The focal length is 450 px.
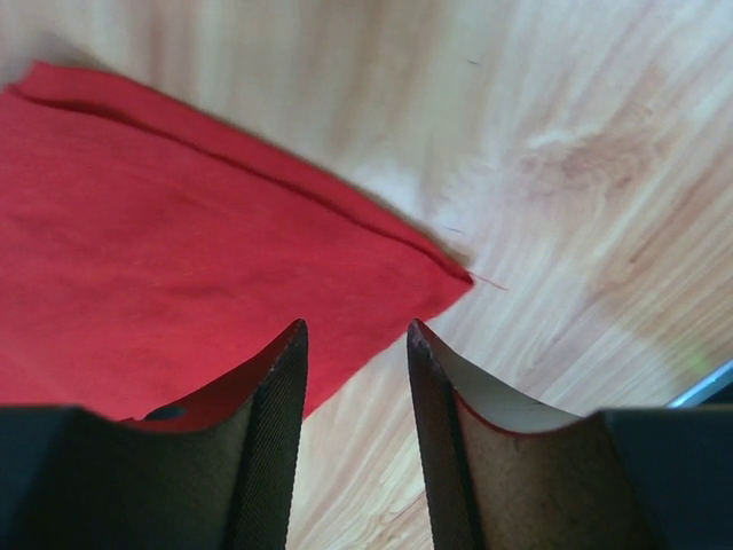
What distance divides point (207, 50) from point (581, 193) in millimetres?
131

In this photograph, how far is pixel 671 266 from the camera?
0.167 metres

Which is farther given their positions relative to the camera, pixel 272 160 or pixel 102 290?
pixel 102 290

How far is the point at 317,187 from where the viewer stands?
0.162 m

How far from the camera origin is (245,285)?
197mm

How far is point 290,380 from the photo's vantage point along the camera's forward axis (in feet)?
0.354

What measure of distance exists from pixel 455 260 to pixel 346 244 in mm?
44

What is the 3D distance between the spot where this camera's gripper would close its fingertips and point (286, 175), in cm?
6.2

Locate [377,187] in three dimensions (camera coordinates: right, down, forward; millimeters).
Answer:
(6, -31, 160)

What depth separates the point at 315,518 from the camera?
0.358m

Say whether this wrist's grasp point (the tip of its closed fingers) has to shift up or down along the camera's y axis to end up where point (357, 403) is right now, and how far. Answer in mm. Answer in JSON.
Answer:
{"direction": "down", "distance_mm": 52}

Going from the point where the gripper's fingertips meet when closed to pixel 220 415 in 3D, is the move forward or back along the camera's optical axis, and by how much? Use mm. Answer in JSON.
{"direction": "back", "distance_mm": 76}

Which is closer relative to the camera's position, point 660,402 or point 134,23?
point 134,23

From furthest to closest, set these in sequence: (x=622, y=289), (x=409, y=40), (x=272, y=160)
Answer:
(x=622, y=289) → (x=272, y=160) → (x=409, y=40)

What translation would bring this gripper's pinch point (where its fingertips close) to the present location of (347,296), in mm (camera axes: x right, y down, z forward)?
(-5, -10, 46)

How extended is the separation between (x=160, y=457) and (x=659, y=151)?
0.526ft

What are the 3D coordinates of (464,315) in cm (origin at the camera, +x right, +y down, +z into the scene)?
(4.5, 1.9, 19.5)

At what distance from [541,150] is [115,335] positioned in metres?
0.210

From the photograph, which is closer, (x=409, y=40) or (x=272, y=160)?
(x=409, y=40)

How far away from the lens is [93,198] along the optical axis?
0.170 meters

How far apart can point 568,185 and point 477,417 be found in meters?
0.109

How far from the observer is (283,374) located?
3.94 inches

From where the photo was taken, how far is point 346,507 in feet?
1.105

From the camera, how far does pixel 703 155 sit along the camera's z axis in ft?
0.457

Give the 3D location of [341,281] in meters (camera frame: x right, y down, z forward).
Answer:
(-0.008, 0.003, 0.190)

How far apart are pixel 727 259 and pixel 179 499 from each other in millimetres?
195

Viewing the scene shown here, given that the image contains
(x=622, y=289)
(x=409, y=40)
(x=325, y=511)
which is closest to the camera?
(x=409, y=40)
